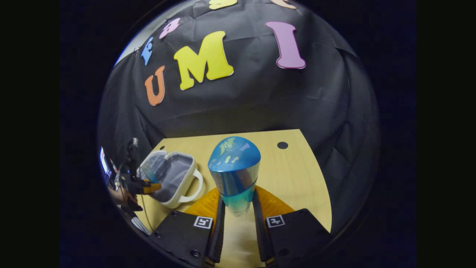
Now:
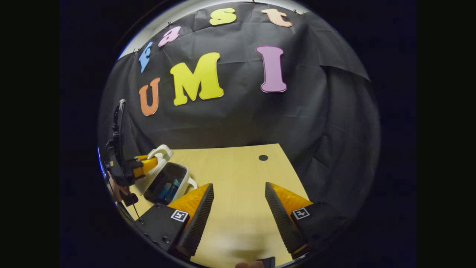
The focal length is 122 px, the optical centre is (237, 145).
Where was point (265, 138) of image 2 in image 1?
[284, 122]
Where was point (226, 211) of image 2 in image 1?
hidden
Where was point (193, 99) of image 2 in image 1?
[200, 80]
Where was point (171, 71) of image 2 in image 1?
[174, 57]
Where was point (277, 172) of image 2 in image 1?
[298, 162]
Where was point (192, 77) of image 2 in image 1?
[197, 58]
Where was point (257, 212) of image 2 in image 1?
hidden
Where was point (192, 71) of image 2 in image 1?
[197, 52]
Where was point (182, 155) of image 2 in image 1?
[191, 143]
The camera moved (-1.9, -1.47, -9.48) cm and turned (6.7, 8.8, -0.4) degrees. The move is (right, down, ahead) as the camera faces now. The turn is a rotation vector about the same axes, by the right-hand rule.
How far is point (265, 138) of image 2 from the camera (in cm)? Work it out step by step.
In image 1: (284, 122)
Lens distortion: small
Without the rotation = (284, 122) rotated by (-6.7, -8.8, 0.4) degrees = (263, 137)
Shift in x = 263 - 265 = -2 px, too small to triangulate
Estimated depth ≈ 82.1 cm
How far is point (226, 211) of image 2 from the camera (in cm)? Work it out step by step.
In image 1: hidden, so can't triangulate
Estimated depth ≈ 42.9 cm
